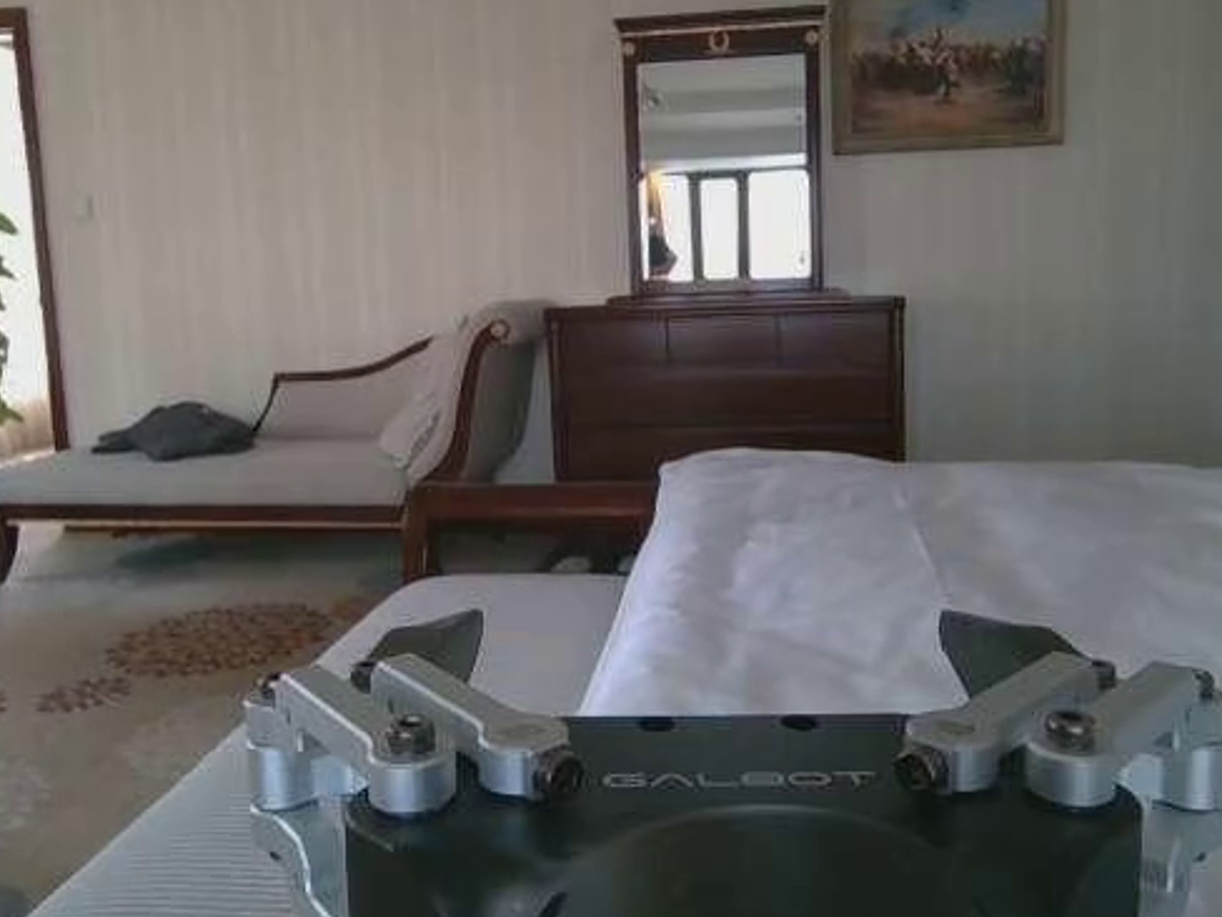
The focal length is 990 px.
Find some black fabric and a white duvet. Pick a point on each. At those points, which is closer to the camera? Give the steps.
Black fabric: pixel (181, 429), depth ≈ 327.1 cm
White duvet: pixel (792, 580), depth ≈ 104.2 cm
Comparison: 104.2 < 327.1
Answer: white duvet
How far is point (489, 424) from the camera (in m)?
3.10
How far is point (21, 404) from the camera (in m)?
4.27
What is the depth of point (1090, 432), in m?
3.40
